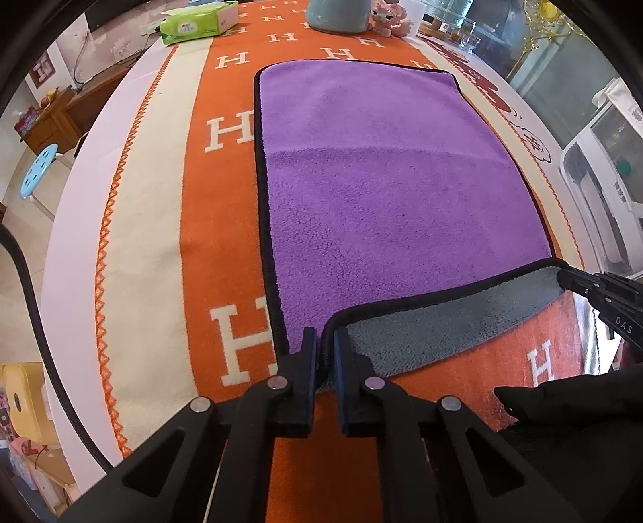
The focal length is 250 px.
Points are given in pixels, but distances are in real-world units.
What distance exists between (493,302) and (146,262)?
0.798ft

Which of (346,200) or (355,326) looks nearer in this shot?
(355,326)

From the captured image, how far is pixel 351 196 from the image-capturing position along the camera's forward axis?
164 mm

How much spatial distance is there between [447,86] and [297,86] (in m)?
0.23

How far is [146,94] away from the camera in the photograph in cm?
19.7

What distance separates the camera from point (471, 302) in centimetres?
14.2

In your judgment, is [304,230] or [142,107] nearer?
[304,230]

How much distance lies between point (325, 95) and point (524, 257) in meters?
0.24

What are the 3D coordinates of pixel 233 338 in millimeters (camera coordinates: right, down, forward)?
(-50, 38, 133)

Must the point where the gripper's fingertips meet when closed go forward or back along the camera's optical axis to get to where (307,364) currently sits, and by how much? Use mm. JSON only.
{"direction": "back", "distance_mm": 43}

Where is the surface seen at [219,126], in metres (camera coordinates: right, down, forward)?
(-0.091, -0.132, 0.181)

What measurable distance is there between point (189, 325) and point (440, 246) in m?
0.17

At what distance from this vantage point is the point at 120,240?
0.14 m

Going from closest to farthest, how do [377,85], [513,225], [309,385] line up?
[309,385], [513,225], [377,85]

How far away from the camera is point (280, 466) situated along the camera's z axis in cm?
11.2

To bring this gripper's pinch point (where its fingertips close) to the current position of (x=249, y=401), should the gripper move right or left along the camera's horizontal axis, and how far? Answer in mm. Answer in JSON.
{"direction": "left", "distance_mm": 21}

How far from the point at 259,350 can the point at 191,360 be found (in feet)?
0.14

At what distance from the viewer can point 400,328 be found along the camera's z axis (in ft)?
0.42

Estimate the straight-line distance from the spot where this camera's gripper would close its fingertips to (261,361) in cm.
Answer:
3.7

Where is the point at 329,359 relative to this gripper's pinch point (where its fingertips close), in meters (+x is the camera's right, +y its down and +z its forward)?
(0.005, 0.006, -0.018)

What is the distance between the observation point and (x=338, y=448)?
0.12m

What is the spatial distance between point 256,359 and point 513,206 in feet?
0.88

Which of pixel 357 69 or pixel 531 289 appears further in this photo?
pixel 357 69

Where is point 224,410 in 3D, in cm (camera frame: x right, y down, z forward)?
(-3.0, 4.3, 6.5)

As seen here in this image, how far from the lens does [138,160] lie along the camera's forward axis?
164 millimetres

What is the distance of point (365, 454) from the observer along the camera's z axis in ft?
0.39

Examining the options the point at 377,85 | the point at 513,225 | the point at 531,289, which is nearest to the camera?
the point at 531,289
